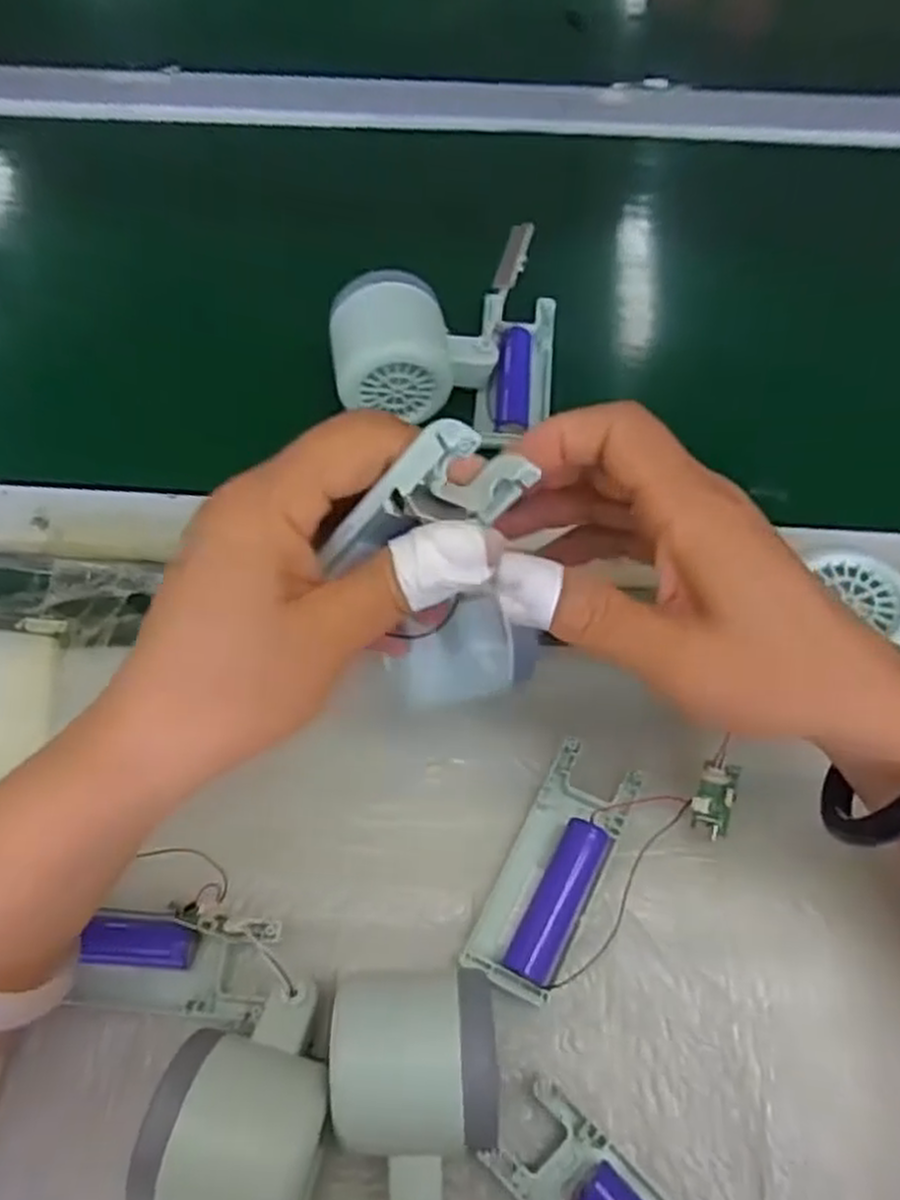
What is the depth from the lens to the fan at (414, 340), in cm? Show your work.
Edges: (328, 333), (554, 333)
Physical span across the line of sight ≈ 11.7 cm
Span in the image = 554 − 328 = 226 px
Focal length ≈ 780 px
Depth = focal length × physical span ÷ span in the image = 780 × 11.7 ÷ 226 = 40.4 cm
